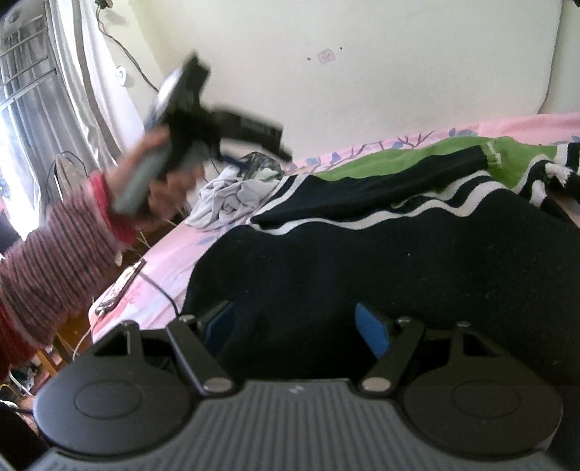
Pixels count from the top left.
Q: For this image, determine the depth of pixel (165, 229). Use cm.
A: 84.2 cm.
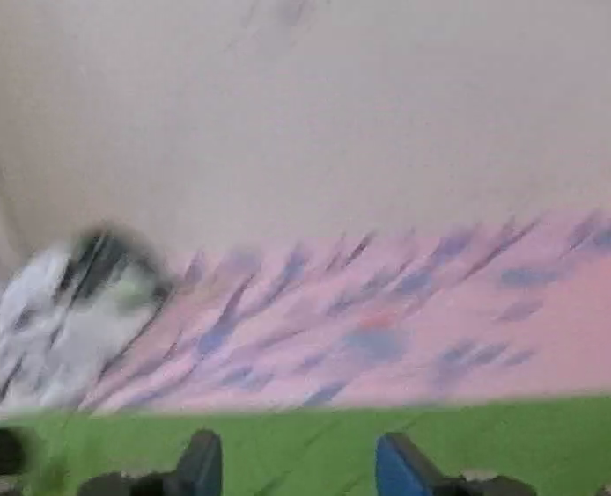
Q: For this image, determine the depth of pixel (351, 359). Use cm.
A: 42.4 cm.
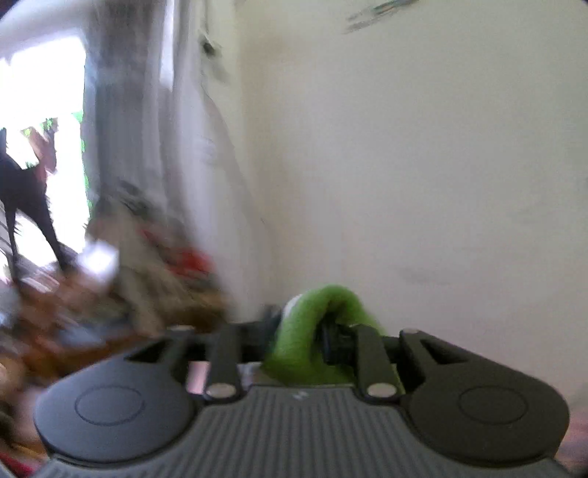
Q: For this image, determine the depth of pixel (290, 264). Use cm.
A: 90.0 cm.
